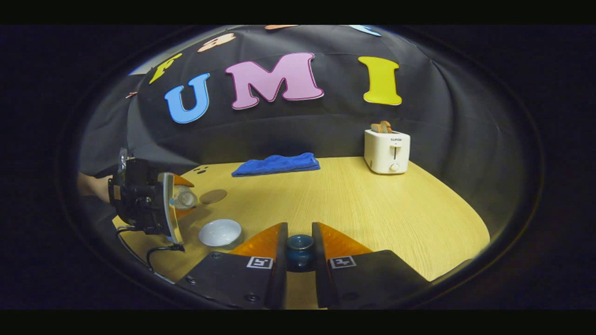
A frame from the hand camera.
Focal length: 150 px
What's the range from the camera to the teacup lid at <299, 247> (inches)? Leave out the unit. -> 4.0
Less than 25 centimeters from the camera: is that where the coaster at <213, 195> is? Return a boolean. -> false
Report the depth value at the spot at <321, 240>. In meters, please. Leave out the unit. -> 0.105
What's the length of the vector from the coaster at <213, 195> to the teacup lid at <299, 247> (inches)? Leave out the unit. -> 19.3
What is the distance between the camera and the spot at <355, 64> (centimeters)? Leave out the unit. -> 41.0
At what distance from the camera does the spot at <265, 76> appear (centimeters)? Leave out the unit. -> 48.6
